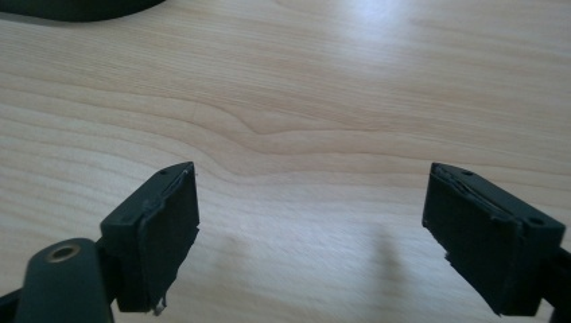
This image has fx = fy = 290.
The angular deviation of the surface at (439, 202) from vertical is 5°.
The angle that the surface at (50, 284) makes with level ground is 40°.
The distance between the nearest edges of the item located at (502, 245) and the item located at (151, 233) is 8.5 cm.
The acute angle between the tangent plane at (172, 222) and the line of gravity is 4°.
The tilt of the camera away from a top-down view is 29°.
